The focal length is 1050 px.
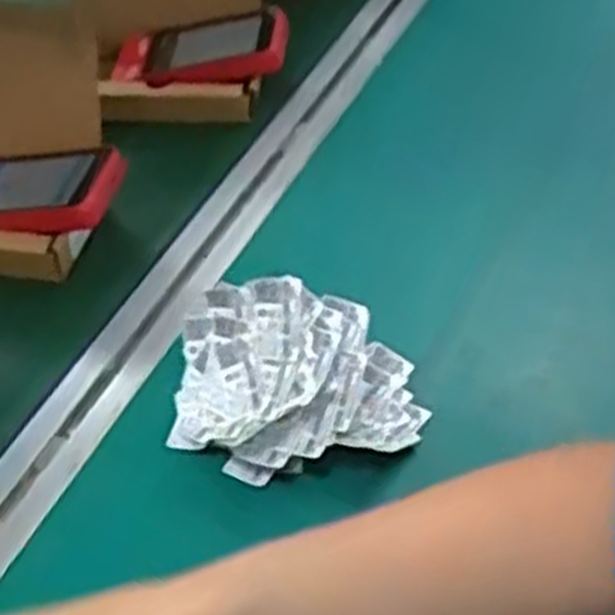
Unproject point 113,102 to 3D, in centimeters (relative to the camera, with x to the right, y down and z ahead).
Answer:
(-13.7, -14.4, 75.8)

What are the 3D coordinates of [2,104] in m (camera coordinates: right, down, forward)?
(-0.188, -0.125, 0.663)

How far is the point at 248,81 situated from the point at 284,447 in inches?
13.66

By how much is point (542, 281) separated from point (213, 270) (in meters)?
0.863

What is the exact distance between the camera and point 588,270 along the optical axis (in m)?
1.329

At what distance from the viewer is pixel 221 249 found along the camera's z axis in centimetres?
66.9

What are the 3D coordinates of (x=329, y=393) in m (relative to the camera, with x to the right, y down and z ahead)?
(0.011, 0.042, 0.505)

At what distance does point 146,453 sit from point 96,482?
29 millimetres

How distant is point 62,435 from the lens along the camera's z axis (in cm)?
54.9

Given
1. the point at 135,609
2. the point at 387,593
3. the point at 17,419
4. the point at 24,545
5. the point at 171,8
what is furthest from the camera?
the point at 171,8

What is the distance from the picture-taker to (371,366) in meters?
0.570

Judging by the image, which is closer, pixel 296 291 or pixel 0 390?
pixel 296 291

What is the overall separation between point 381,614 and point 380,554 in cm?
2.2

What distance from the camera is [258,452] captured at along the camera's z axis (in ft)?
1.673

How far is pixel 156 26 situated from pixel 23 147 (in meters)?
0.204

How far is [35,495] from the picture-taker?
20.19 inches

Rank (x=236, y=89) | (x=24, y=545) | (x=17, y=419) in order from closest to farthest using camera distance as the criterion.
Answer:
(x=24, y=545), (x=17, y=419), (x=236, y=89)

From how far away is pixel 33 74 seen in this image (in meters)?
0.648

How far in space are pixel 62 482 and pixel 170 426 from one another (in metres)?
0.062

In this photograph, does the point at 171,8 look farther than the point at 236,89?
Yes

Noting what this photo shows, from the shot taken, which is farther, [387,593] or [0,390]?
[0,390]

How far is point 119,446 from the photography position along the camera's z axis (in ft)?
1.725

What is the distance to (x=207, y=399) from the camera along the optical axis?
0.527 metres
